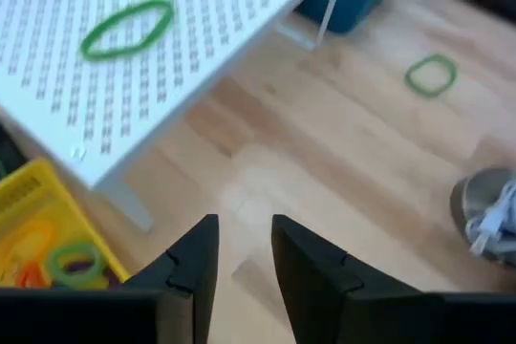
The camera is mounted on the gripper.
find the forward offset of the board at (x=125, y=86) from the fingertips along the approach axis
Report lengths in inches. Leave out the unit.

4.6

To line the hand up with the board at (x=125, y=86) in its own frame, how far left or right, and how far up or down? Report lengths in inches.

left: 2.8, up: 1.5

